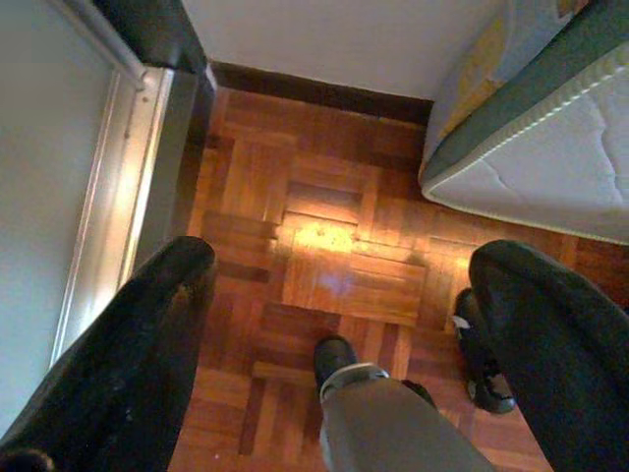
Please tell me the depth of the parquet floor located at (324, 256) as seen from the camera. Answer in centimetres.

Looks like 66.1 centimetres.

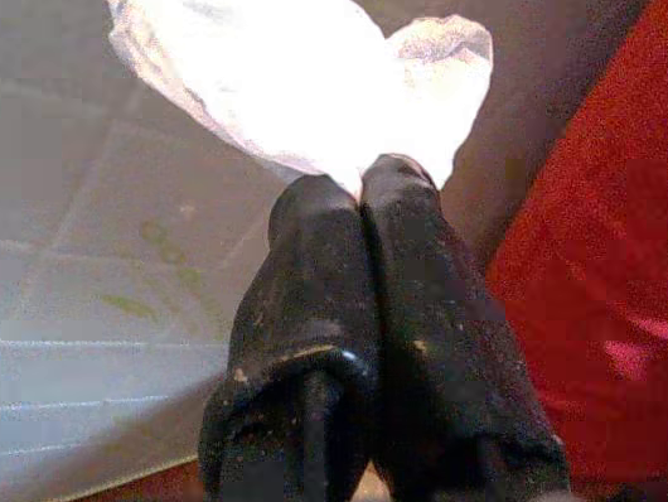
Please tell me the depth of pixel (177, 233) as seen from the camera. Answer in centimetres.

Looks like 27.6 centimetres.

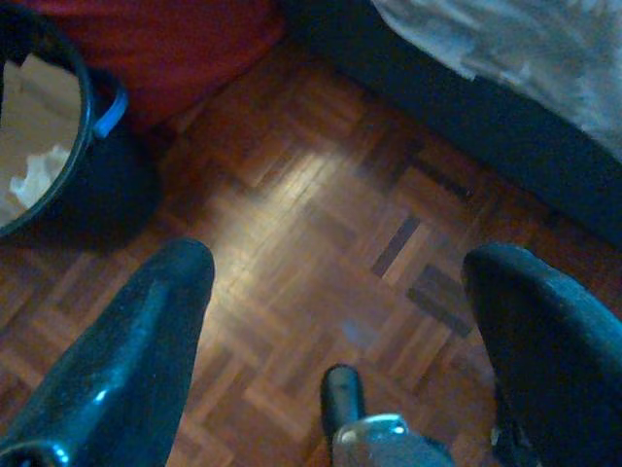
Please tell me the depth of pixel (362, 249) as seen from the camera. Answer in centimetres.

Looks like 66.9 centimetres.

